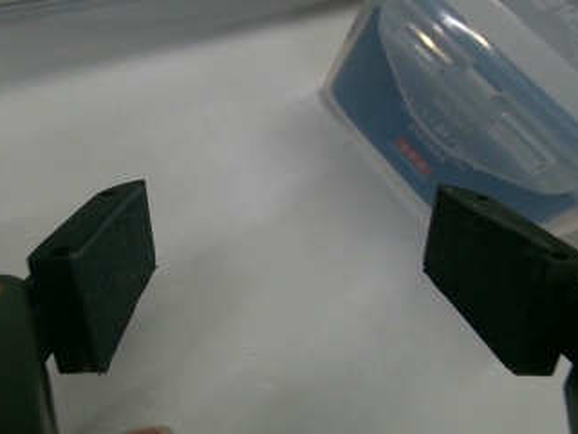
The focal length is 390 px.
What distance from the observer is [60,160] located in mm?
135

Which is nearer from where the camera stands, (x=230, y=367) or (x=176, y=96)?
(x=230, y=367)

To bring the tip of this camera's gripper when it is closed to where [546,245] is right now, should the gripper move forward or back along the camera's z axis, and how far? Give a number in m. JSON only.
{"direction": "back", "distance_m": 0.036}

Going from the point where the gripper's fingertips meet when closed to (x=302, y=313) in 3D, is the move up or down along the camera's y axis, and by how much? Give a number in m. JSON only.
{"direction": "down", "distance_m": 0.027}

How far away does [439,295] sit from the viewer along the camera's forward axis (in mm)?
163

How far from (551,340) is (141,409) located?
0.338ft

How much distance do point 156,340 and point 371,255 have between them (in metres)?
0.09

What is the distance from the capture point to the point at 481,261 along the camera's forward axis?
3.57 inches

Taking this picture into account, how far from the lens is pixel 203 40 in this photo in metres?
0.19

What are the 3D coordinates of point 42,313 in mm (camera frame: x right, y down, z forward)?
(-45, 18, 68)

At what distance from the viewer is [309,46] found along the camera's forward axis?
21.1 centimetres

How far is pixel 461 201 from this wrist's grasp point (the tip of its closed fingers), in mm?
44

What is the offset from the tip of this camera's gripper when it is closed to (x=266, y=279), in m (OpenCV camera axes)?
(-0.010, 0.015, 0.027)

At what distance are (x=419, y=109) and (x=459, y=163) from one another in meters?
0.03

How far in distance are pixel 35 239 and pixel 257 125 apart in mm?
98

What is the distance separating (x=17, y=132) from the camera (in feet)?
0.44

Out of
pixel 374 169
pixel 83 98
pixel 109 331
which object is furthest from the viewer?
pixel 374 169

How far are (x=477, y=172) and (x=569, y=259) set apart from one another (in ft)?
0.29

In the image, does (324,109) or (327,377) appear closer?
(327,377)

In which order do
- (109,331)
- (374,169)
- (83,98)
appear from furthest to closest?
1. (374,169)
2. (83,98)
3. (109,331)

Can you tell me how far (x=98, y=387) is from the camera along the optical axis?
0.11 meters

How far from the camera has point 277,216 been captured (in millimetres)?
154

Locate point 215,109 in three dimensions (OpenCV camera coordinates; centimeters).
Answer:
(-3.2, -4.7, 16.9)

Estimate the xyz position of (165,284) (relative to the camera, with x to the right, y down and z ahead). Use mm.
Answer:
(-41, 22, 128)

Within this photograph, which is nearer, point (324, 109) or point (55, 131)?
point (55, 131)

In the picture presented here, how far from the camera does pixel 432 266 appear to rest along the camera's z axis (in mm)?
108
